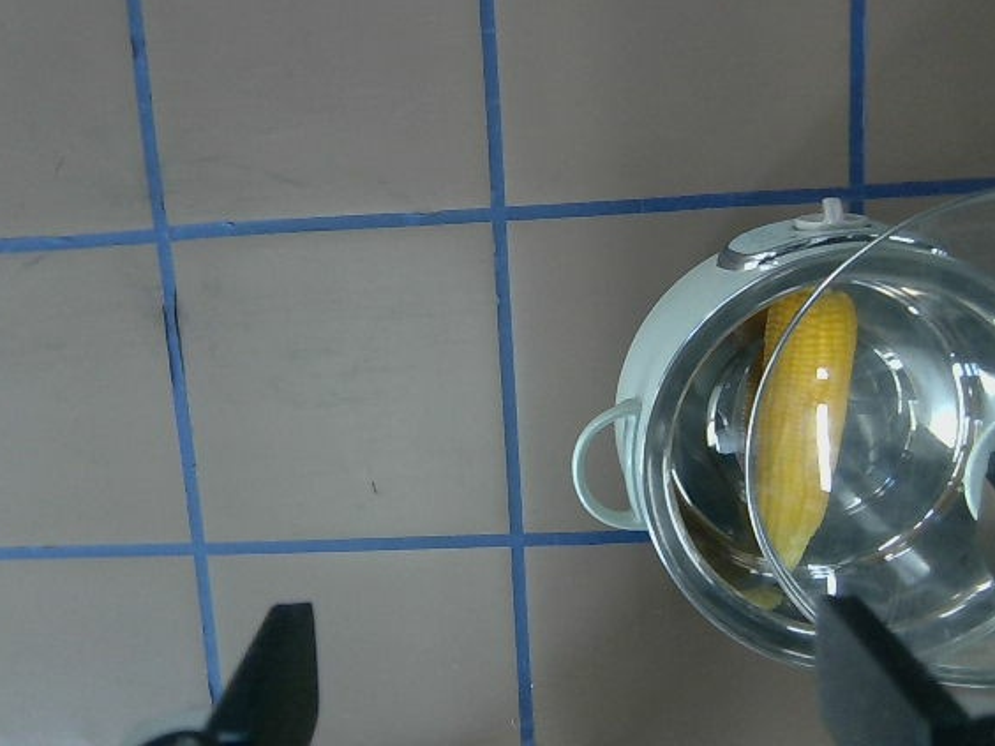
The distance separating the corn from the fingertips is 356 mm.
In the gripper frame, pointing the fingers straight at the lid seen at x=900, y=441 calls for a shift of 249 mm to the right and 56 mm down.
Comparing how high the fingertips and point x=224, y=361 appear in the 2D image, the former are lower.
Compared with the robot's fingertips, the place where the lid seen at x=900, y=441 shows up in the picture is higher.
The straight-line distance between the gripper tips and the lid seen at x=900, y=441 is 443 mm.
